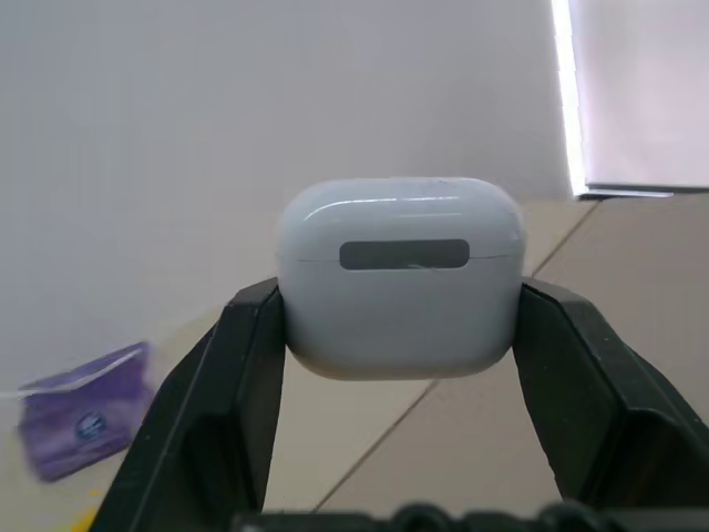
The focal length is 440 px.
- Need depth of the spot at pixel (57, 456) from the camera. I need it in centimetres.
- 35.6cm.
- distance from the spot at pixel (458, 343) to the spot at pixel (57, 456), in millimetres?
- 402mm.
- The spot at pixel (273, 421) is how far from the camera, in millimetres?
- 80mm.
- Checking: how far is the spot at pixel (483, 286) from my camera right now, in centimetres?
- 8.4cm.
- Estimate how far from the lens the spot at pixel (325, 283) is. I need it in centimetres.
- 8.4cm.
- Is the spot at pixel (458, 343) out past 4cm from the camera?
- Yes.
